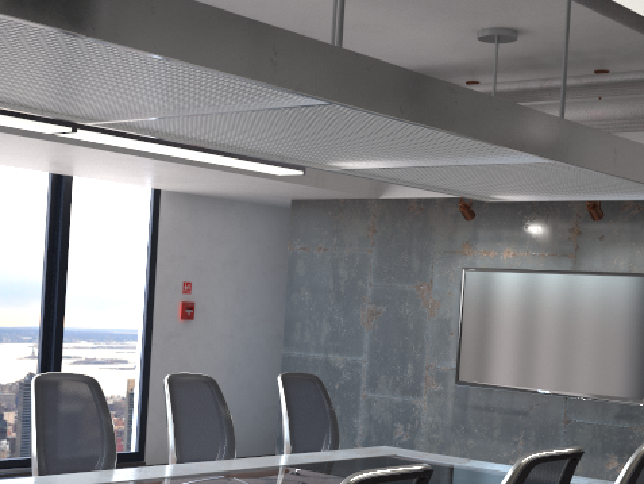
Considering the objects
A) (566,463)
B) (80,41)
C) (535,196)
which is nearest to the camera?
(80,41)

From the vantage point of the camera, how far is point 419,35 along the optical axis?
7835 millimetres

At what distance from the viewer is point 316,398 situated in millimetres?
7313

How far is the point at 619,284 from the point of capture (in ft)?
29.4

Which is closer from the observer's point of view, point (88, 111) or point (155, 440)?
point (88, 111)

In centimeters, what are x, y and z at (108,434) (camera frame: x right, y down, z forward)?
(-109, 98, 602)

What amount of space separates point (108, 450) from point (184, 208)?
5466 millimetres

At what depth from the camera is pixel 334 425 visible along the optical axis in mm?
7362

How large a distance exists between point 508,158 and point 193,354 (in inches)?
249

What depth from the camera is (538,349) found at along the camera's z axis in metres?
9.33

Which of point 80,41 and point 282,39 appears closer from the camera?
point 80,41

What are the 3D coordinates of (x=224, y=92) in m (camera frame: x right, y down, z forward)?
(-0.34, -0.52, 4.21)

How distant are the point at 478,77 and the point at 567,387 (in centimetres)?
243

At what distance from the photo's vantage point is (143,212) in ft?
35.8

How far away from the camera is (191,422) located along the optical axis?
6408 mm

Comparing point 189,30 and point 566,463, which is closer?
point 189,30

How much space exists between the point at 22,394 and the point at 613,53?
17.8 ft

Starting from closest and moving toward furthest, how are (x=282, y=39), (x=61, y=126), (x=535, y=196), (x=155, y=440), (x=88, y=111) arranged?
(x=282, y=39) < (x=88, y=111) < (x=61, y=126) < (x=535, y=196) < (x=155, y=440)

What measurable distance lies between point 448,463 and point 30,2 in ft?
14.1

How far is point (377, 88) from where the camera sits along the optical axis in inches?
172

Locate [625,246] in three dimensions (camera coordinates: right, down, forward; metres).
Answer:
(2.26, 0.04, 9.10)

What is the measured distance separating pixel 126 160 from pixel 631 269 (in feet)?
12.5

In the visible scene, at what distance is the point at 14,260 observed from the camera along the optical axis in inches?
388
